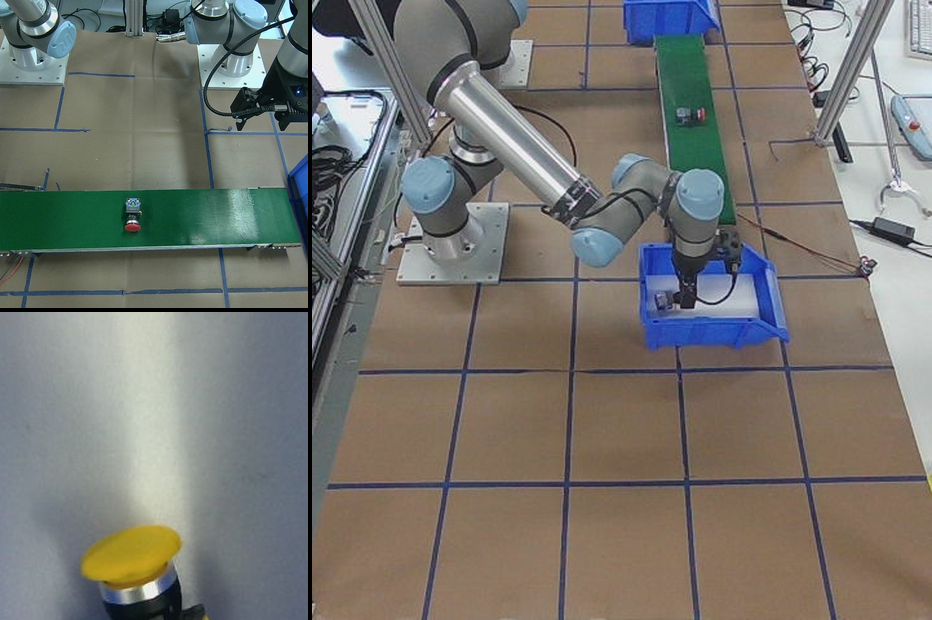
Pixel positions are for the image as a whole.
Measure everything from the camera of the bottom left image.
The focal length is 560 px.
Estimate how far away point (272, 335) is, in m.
0.218
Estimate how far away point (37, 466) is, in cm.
22.3
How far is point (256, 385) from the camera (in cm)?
22.0
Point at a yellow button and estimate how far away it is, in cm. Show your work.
Location: (135, 562)
Edges: (83, 574), (181, 542)
Size in pixels = sqrt((181 - 83)^2 + (574 - 542)^2) = 103 px
Actual size: about 4.0 cm
Distance from the camera = focal length * actual size / size in pixels = 560 * 4.0 / 103 = 21.7 cm
